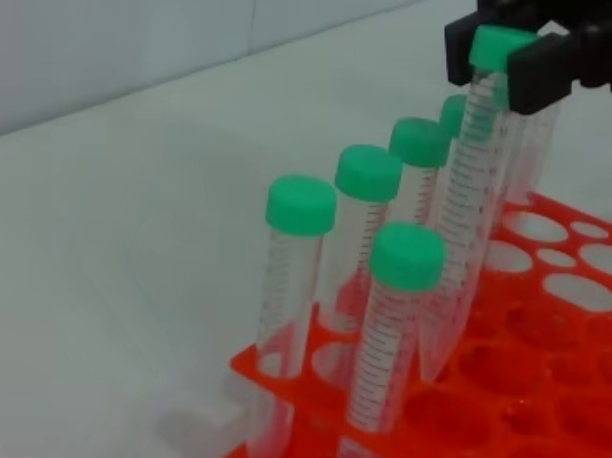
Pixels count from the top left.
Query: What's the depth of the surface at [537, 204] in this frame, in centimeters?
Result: about 48.1 centimeters
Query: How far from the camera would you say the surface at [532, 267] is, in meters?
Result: about 0.435 meters
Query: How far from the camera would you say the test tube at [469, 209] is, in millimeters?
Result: about 366 millimeters
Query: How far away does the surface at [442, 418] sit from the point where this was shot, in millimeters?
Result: about 355 millimeters
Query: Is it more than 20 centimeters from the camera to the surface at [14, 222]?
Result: yes
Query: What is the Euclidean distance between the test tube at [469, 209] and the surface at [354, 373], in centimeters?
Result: about 7.7 centimeters
